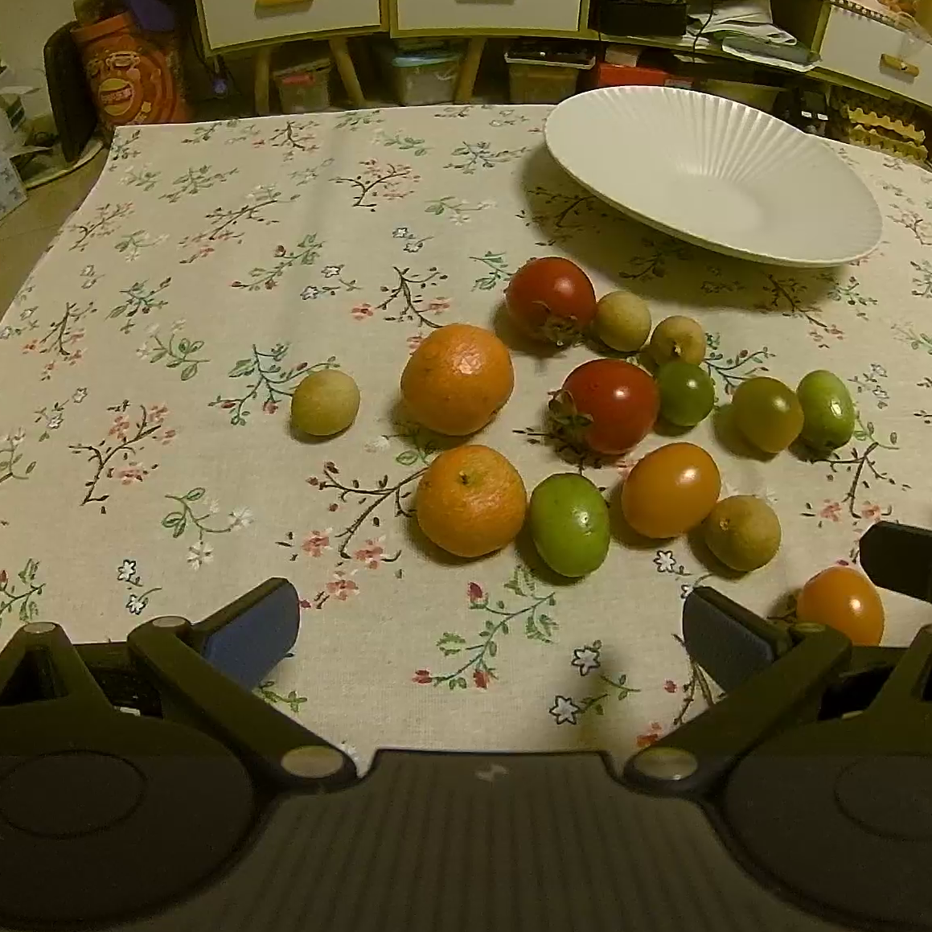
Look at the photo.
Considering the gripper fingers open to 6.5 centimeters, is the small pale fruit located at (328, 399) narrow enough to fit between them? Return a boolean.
True

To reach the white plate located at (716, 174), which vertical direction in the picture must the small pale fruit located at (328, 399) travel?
Up.

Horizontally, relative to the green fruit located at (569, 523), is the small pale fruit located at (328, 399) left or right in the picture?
Left.

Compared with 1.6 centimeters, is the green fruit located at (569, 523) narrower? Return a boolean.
False

